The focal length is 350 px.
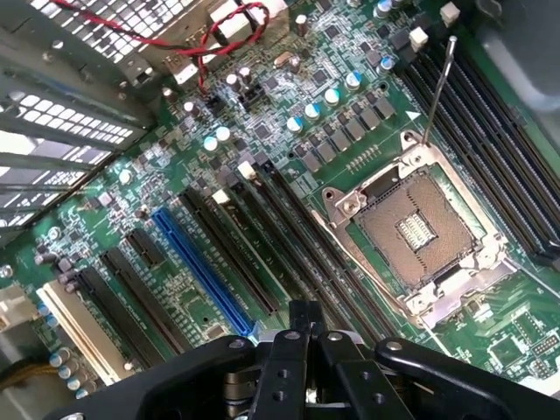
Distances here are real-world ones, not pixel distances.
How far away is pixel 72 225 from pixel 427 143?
0.722 feet

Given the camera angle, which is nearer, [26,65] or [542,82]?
[26,65]

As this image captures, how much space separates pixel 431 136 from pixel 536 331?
0.131 metres

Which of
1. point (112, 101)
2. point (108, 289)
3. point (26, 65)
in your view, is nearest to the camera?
point (26, 65)

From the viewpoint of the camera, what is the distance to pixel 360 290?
0.202 metres

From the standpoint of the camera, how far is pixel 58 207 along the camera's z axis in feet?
0.705

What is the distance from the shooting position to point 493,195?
194 millimetres

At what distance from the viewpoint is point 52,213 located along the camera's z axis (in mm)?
215

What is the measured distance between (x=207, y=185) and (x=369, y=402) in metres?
0.159

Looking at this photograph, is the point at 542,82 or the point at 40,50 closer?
the point at 40,50

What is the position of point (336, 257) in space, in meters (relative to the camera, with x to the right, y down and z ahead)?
(0.033, 0.025, 0.201)

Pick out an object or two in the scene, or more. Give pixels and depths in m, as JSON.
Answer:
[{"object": "open CPU socket", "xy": [420, 229], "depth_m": 0.201}]

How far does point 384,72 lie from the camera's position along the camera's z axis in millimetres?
196

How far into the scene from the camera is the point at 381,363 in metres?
0.101

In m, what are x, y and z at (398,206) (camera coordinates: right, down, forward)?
(0.069, -0.005, 0.200)

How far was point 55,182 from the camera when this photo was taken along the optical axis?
19.2cm

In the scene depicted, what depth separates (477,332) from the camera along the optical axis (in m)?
0.204

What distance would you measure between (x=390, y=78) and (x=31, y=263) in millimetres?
248
